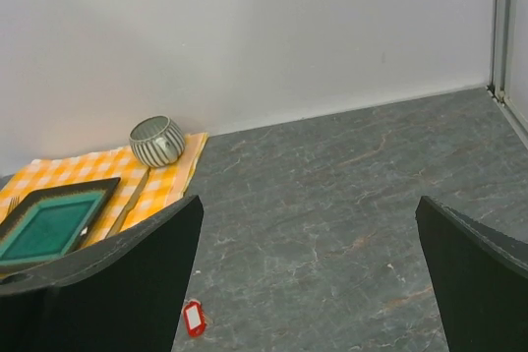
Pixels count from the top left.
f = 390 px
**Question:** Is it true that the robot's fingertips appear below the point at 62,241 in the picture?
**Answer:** No.

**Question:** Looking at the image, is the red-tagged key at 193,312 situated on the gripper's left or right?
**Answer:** Should be left.

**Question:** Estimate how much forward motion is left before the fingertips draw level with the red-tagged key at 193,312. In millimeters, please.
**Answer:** 78mm.

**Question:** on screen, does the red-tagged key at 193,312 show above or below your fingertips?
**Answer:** The red-tagged key at 193,312 appears below the fingertips in the camera image.

